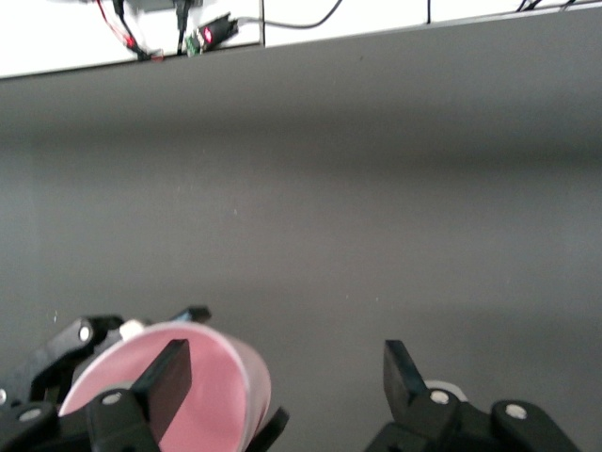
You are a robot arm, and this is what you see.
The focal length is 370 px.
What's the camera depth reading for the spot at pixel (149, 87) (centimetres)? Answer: 58.9 cm.
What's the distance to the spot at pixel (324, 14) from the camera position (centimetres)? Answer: 52.3 cm.
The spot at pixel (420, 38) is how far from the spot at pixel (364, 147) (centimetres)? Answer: 16.4 cm.
